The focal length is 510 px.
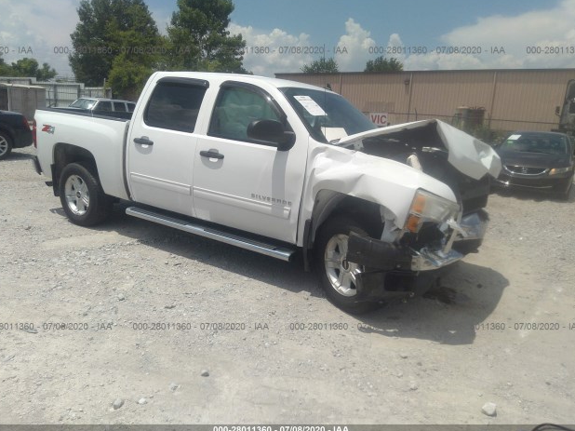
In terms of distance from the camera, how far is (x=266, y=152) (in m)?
4.74

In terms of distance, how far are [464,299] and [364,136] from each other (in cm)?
192

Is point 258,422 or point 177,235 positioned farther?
point 177,235

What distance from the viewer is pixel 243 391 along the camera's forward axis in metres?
3.31

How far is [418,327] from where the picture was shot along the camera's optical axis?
4.36 m

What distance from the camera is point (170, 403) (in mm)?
3143

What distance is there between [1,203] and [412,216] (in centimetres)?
662

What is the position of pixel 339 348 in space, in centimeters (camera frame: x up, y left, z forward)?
(-102, -40, 391)

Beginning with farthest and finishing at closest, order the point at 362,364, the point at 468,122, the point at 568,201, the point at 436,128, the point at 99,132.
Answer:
the point at 468,122
the point at 568,201
the point at 99,132
the point at 436,128
the point at 362,364

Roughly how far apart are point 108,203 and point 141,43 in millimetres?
28442

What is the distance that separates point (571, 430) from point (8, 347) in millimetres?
3766

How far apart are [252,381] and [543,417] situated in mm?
1862

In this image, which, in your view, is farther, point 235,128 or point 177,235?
point 177,235

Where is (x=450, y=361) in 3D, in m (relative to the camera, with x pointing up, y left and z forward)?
(-1.09, -1.22, 3.82)

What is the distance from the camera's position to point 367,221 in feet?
14.1

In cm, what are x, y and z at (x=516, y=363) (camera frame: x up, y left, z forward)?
(-112, -173, 386)

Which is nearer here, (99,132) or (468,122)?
(99,132)

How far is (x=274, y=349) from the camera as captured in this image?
3865 mm

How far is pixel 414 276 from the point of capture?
4.09 m

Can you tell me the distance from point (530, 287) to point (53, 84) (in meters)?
28.8

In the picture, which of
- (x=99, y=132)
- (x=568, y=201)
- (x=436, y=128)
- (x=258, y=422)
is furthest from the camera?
(x=568, y=201)

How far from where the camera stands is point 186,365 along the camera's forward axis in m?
3.58

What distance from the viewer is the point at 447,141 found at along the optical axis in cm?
444
